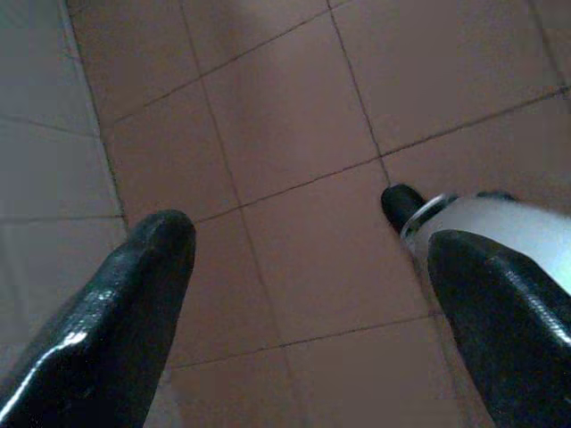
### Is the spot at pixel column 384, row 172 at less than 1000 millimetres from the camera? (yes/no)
Yes

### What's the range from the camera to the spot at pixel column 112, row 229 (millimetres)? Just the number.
813

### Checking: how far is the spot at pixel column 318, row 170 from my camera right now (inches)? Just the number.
27.0

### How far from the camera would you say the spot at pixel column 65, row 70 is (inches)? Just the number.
32.7

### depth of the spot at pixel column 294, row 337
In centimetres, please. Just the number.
71.6

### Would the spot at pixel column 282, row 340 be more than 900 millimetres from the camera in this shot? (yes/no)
No

